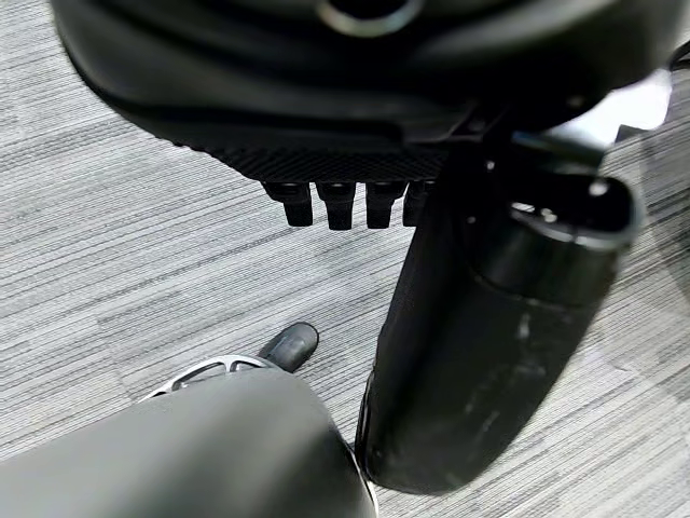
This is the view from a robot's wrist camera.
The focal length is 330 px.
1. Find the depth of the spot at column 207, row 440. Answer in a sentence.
The distance between the lens and the spot at column 207, row 440 is 0.090m.
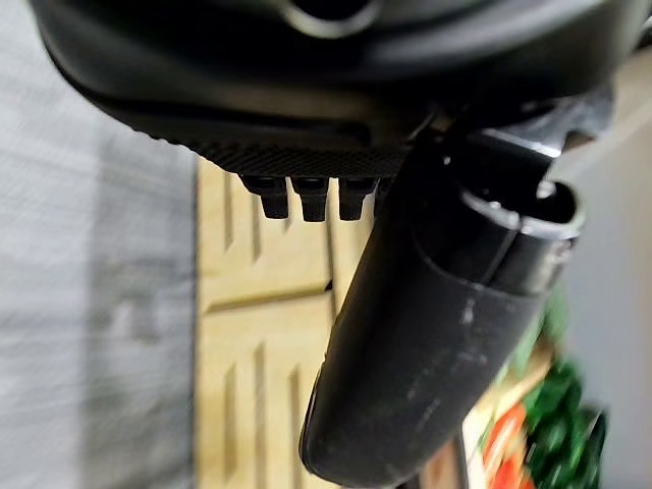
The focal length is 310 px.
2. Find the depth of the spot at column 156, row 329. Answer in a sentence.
The distance between the lens and the spot at column 156, row 329 is 0.723m.
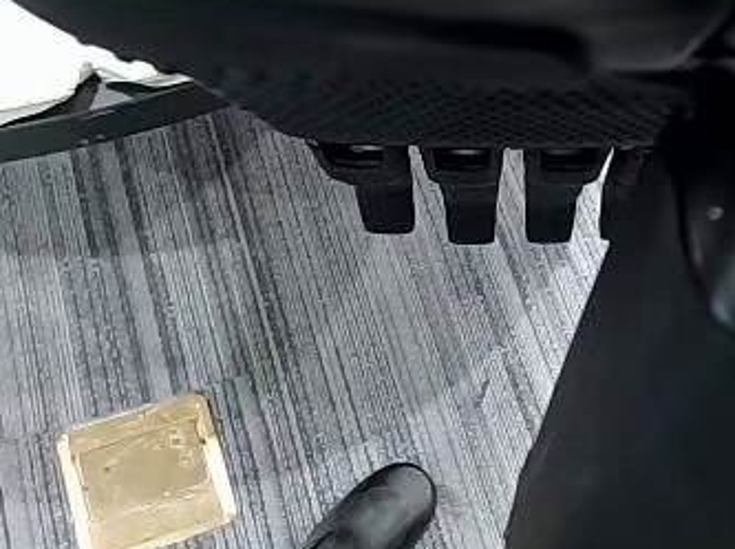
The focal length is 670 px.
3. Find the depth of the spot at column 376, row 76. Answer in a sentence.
The distance between the lens and the spot at column 376, row 76 is 0.067m.
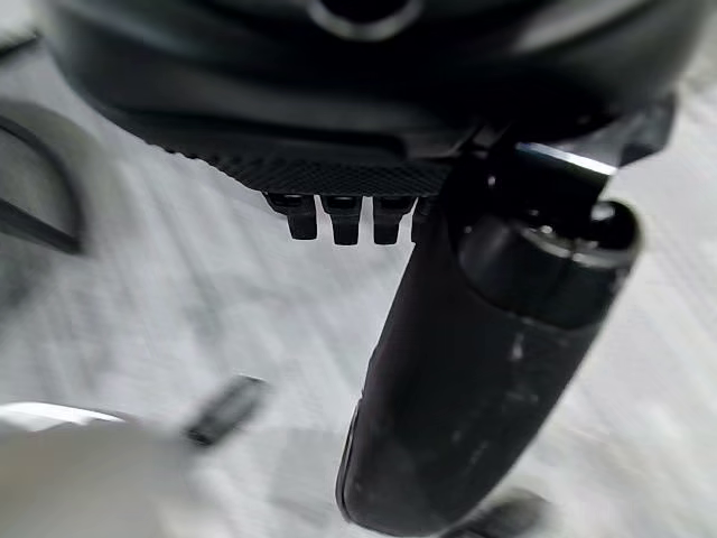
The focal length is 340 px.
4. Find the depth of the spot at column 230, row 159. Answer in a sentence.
The distance between the lens and the spot at column 230, row 159 is 0.067m.
